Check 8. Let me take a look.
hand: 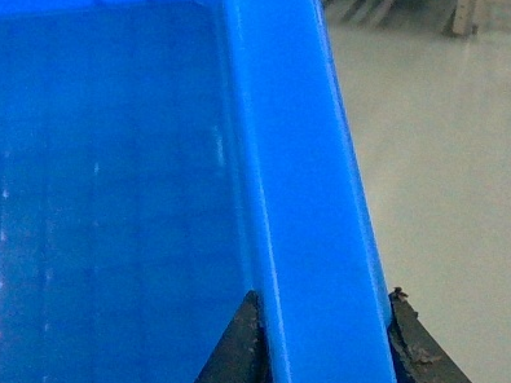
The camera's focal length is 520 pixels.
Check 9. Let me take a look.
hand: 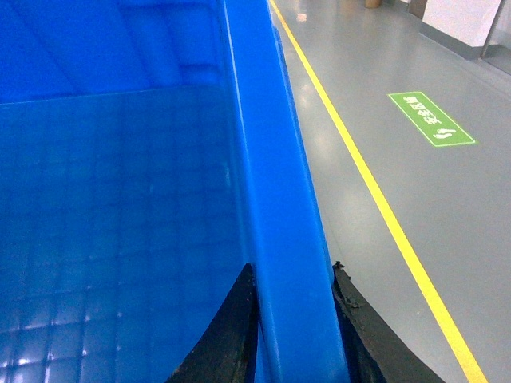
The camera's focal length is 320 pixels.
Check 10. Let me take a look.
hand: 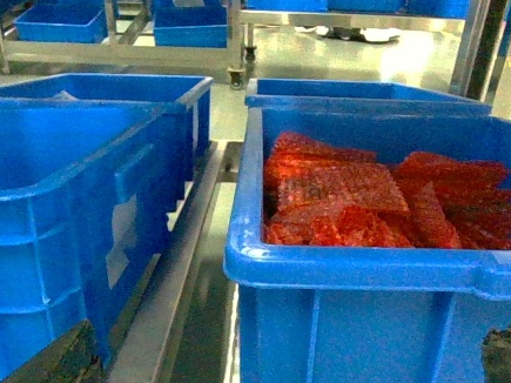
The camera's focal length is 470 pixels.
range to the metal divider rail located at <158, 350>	14.6 inches
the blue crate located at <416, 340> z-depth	9.2 inches
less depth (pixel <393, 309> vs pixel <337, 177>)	Pixel <393, 309>
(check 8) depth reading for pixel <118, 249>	9.3 inches
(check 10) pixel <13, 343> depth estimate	11.5 inches
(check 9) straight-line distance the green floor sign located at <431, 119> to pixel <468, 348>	61.2 inches
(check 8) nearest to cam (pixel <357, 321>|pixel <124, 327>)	Pixel <357, 321>
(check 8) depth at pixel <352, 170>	3.4 inches
